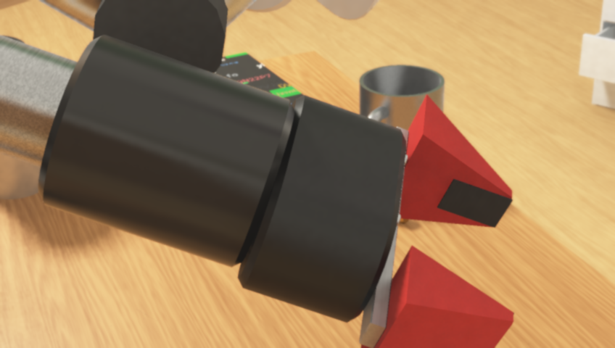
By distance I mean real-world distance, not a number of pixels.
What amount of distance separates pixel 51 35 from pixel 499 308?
3.284 m

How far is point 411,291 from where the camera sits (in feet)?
1.071

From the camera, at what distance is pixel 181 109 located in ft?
1.125

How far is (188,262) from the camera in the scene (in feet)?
2.287

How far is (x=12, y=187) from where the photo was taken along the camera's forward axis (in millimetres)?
781

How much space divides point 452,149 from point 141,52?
12.9cm

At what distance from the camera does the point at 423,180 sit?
40.4 centimetres

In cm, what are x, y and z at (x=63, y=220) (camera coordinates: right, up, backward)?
(-18.7, -3.6, -75.4)

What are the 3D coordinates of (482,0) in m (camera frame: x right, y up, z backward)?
(0.649, 0.644, -3.652)

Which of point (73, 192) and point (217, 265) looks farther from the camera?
point (217, 265)

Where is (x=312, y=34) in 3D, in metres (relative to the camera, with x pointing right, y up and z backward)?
(0.019, 0.478, -3.373)

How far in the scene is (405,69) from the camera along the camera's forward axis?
32.16 inches

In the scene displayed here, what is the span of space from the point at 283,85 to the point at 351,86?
71 millimetres

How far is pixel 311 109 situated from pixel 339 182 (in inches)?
1.49

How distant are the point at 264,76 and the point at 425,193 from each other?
58.0 centimetres

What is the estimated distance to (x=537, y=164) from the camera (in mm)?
2468

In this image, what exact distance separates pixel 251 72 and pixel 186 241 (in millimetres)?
638

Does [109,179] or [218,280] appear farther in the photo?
[218,280]

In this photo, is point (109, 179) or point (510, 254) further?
point (510, 254)

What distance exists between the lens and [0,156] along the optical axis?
765mm

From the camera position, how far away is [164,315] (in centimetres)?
64.0
